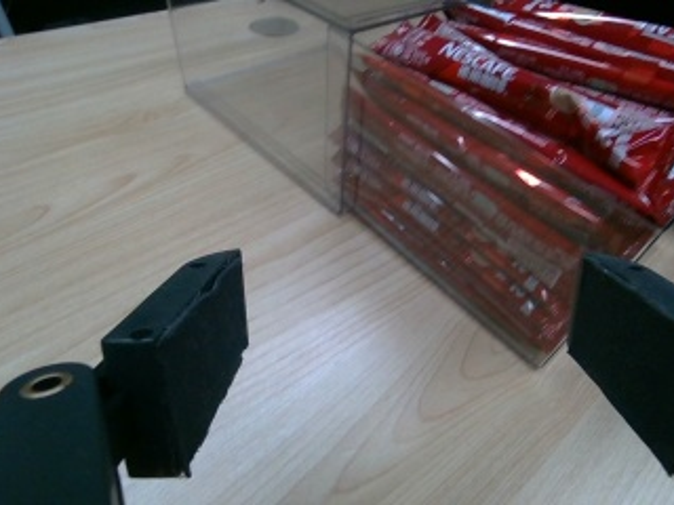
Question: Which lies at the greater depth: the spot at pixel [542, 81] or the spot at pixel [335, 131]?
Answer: the spot at pixel [335, 131]

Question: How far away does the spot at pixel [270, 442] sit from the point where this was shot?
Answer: 18.3 cm

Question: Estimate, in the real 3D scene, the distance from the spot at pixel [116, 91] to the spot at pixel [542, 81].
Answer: 31.0 cm

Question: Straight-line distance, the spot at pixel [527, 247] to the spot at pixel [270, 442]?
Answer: 13.0 cm

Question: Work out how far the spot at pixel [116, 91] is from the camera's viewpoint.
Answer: 35.5 cm

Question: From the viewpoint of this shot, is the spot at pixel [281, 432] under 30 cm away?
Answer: yes

